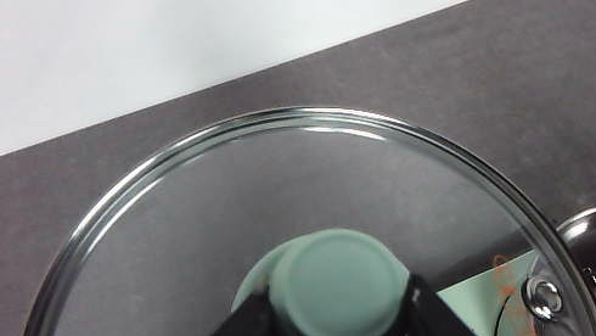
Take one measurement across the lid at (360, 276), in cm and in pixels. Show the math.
Actual size ~ 15.5 cm
Edge pixels: (45, 281), (578, 273)
Apparent size = sqrt((578 - 45)**2 + (281 - 273)**2) = 533 px
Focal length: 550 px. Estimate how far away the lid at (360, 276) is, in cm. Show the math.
Distance = focal length * actual size / apparent size = 550 * 15.5 / 533 = 16.0 cm
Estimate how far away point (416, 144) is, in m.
0.18
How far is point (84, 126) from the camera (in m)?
0.57
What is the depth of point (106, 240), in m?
0.17
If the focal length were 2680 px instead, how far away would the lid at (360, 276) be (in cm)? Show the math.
Distance = focal length * actual size / apparent size = 2680 * 15.5 / 533 = 77.9 cm
